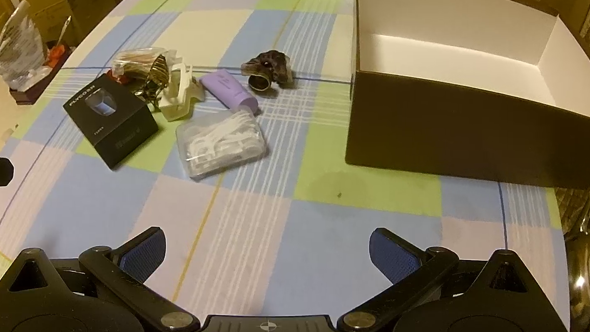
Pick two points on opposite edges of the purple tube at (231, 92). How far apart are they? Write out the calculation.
Actual size ≈ 3.2 cm
Endpoints: (222, 104), (240, 83)
Size in the image = √((240 - 222)² + (104 - 83)²) = 28 px
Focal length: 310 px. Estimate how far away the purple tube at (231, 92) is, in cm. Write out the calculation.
Distance = focal length × actual size / size in the image = 310 × 3.2 / 28 = 35.4 cm
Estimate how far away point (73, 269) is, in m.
0.075
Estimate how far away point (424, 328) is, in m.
0.051
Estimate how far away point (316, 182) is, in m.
0.297
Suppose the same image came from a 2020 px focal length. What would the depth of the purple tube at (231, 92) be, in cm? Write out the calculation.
Distance = focal length × actual size / size in the image = 2020 × 3.2 / 28 = 230.9 cm
